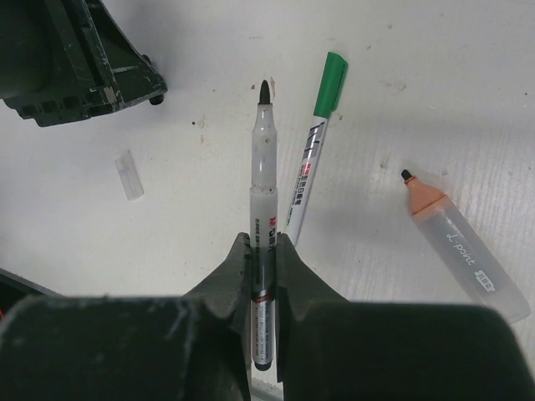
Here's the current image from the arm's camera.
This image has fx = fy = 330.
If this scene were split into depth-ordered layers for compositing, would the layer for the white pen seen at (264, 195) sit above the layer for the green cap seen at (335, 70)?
yes
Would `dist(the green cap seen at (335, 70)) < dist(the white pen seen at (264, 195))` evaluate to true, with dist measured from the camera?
no
